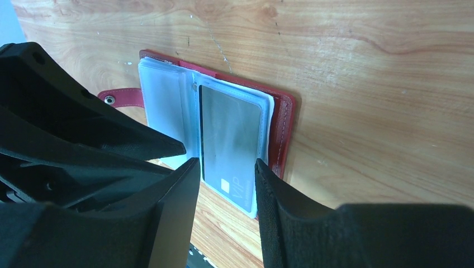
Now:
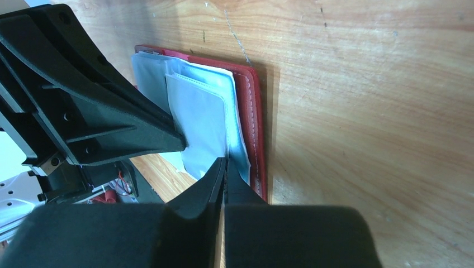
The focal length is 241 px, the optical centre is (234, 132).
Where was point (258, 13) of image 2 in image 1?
[233, 24]
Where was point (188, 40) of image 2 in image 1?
[174, 44]
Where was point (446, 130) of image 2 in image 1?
[351, 97]
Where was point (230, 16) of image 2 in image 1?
[211, 26]
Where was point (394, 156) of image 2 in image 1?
[326, 119]
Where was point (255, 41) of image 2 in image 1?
[231, 44]
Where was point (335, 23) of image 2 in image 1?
[284, 32]
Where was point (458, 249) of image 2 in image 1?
[364, 174]
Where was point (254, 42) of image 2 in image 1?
[230, 46]
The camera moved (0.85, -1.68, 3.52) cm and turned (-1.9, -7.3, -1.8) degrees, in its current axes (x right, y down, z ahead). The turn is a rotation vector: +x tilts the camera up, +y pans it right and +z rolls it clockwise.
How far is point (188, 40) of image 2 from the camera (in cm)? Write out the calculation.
In image 1: (174, 44)
Lens distortion: small
With the camera's turn undone = (174, 44) rotated by (1.9, 7.3, 1.8) degrees = (208, 36)
Disparity in x = 208 − 188 = 20 px
Pixels from centre = 208 − 234 = -26 px
Depth = (focal length × move right − pixels from centre × move ahead) ÷ disparity = (241 × 0.85 − (-26) × 3.52) ÷ 20 = (204.85 − (-91.52)) ÷ 20 = 296.37 ÷ 20 = 14.8 cm
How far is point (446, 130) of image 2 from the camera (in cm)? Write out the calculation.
In image 1: (351, 97)
Lens distortion: small
With the camera's turn undone = (351, 97) rotated by (1.9, 7.3, 1.8) degrees = (394, 90)
Disparity in x = 394 − 446 = -52 px
Pixels from centre = 394 − 234 = 160 px
Depth = (focal length × move right − pixels from centre × move ahead) ÷ disparity = (241 × 0.85 − 160 × 3.52) ÷ (-52) = (204.85 − 563.2) ÷ (-52) = -358.35 ÷ (-52) = 6.9 cm
